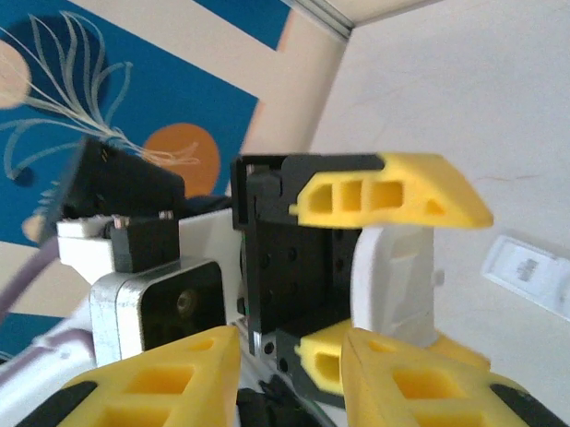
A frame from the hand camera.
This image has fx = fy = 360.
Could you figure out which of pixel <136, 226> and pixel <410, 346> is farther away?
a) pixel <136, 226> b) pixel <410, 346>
a
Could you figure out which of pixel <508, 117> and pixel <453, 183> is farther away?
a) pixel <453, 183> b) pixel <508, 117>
b
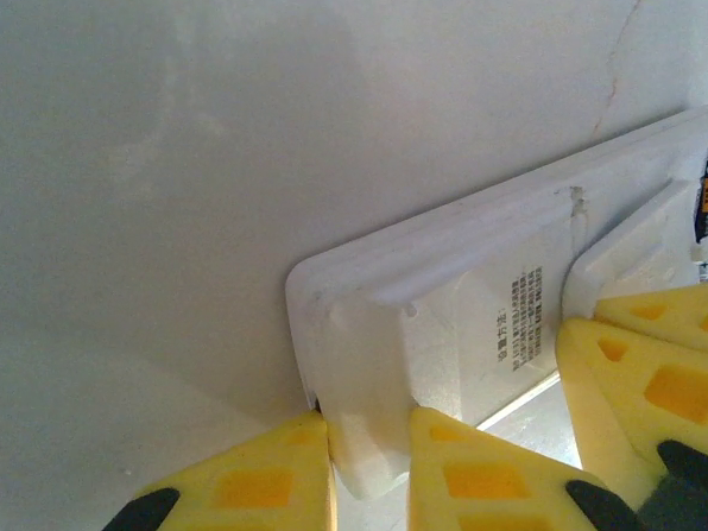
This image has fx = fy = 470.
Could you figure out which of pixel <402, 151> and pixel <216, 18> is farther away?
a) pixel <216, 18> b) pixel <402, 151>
b
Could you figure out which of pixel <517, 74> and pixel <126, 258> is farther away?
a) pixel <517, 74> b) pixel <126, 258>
a
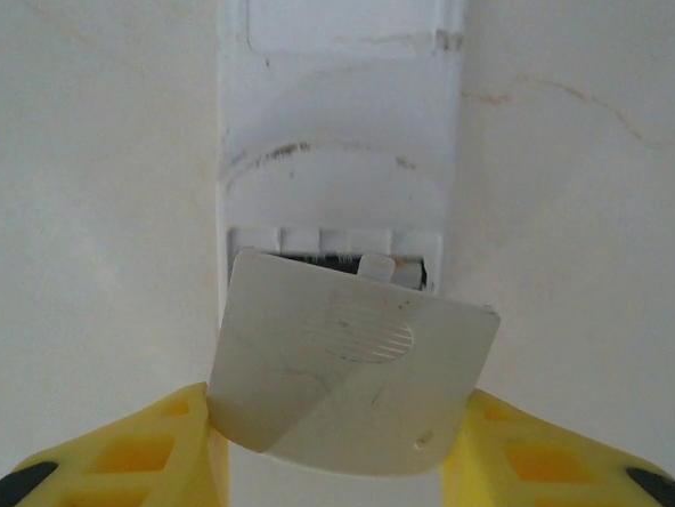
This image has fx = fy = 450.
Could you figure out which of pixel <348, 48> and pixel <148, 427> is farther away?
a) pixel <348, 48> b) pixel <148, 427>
a
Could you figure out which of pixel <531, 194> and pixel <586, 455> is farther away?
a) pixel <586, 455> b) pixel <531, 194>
b
